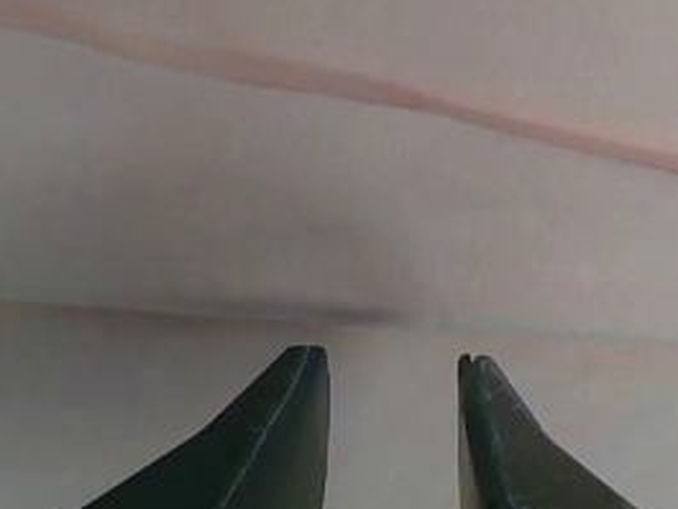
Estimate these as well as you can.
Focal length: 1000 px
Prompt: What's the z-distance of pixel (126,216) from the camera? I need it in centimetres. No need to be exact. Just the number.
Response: 16

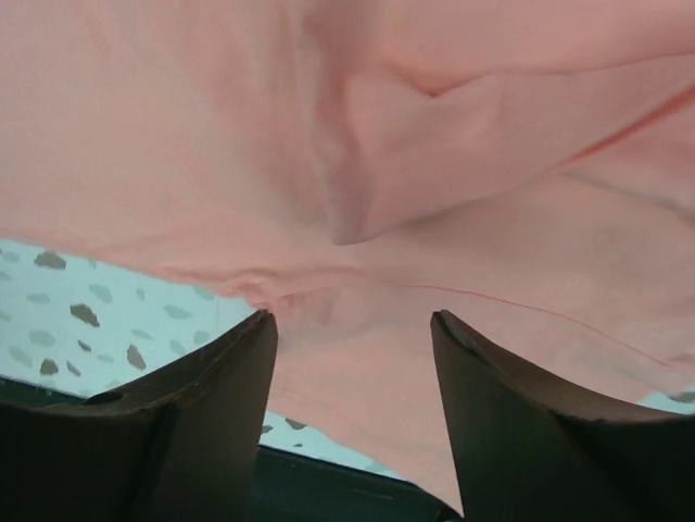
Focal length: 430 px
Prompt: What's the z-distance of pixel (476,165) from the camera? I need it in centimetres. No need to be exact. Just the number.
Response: 18

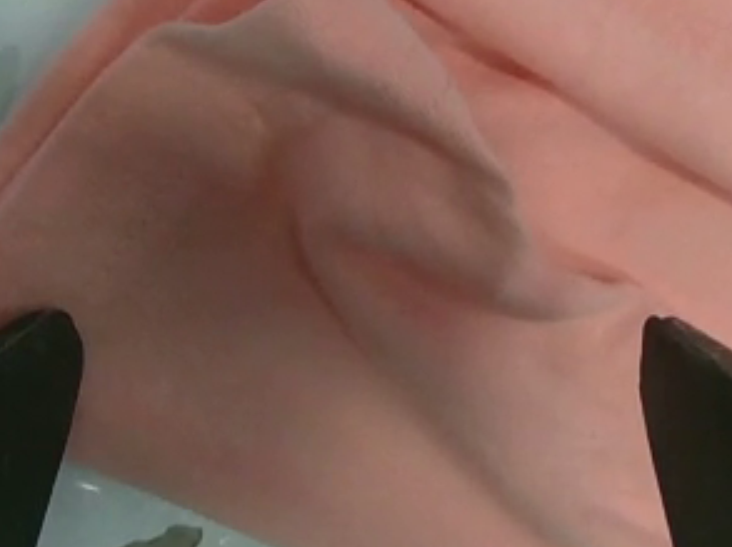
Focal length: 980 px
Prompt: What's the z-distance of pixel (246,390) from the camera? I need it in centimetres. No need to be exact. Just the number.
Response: 17

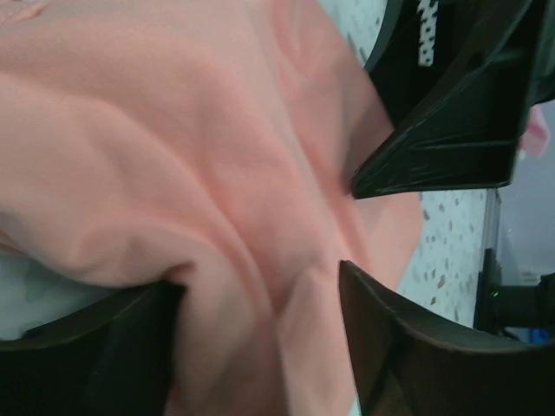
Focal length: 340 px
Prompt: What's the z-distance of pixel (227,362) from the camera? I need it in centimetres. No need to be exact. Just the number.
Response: 12

